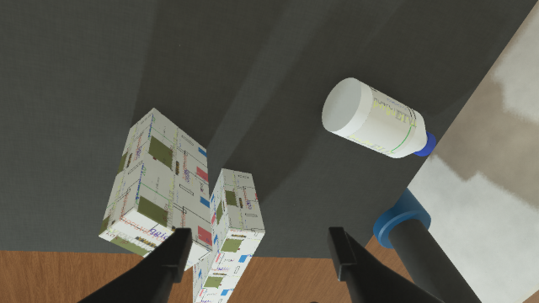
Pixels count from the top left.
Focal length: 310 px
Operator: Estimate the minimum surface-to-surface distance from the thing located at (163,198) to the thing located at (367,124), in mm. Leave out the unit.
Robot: 131
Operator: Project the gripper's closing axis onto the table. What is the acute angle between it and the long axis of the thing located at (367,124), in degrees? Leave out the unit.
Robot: 28
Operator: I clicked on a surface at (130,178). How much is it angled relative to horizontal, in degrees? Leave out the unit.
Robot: 90
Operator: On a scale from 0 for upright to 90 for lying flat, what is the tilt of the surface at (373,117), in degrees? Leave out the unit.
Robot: 70
